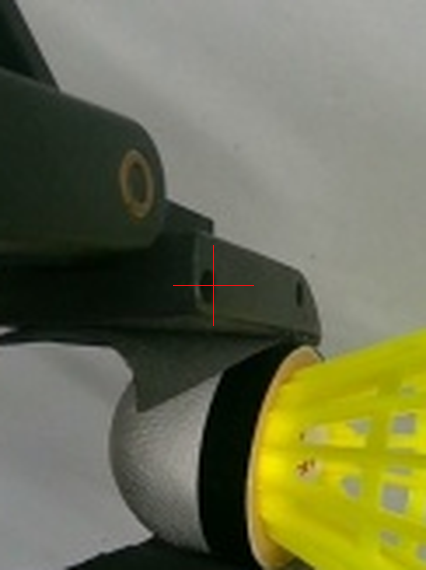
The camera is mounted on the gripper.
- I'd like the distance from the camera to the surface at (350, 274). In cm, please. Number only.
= 13.9
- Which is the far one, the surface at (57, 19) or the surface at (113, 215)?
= surface at (57, 19)
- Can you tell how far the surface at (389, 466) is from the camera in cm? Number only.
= 8.1
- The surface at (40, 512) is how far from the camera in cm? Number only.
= 13.7
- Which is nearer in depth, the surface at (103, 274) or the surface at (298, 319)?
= surface at (103, 274)
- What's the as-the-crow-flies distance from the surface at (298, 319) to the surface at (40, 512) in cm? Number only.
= 6.7
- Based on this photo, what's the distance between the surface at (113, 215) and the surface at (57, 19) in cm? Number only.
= 8.3
